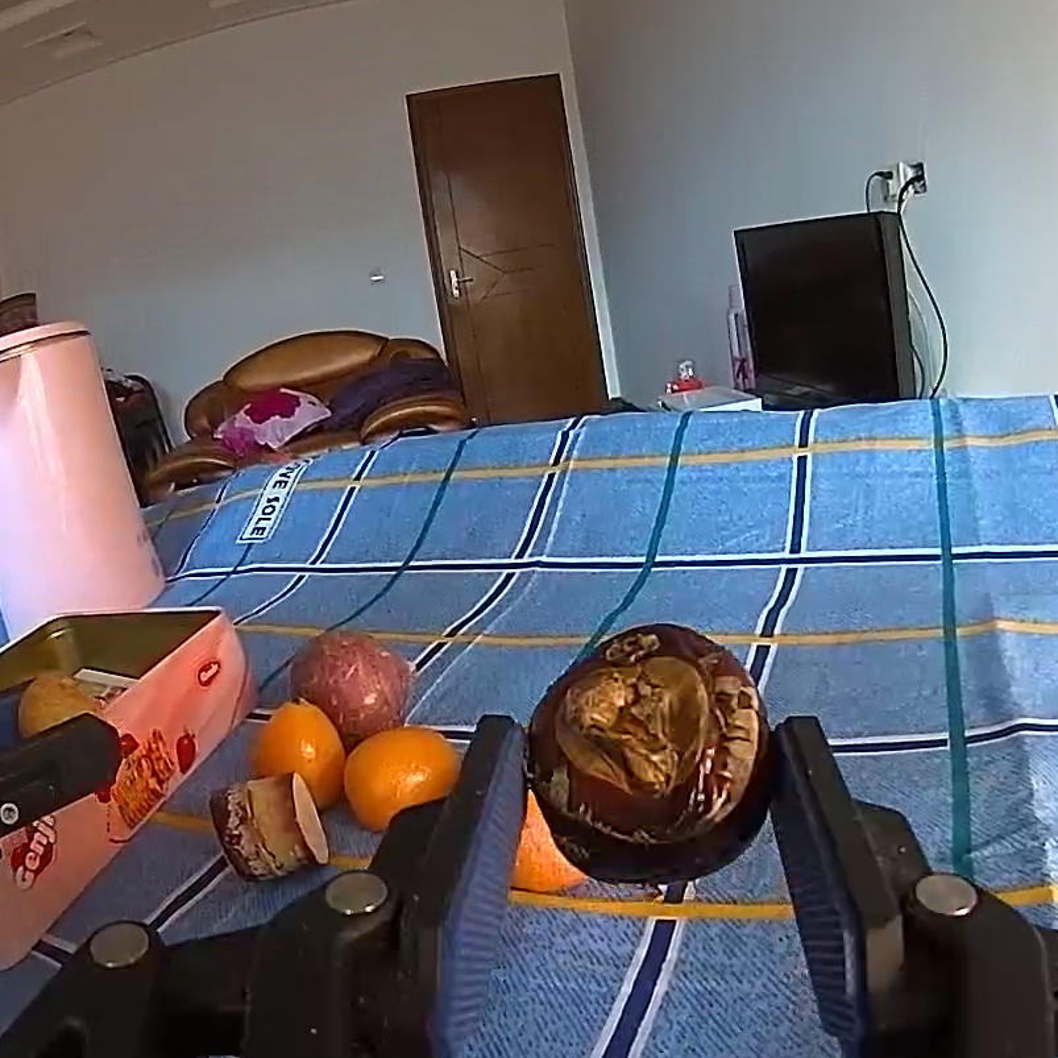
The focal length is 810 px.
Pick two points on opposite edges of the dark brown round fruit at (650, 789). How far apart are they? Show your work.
True size ≈ 3.6 cm
Edges: (643, 626), (654, 880)
Size in the image = √((654 - 643)² + (880 - 626)²) = 254 px
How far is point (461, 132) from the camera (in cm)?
405.5
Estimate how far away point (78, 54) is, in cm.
302.8
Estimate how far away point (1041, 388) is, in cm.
142.0
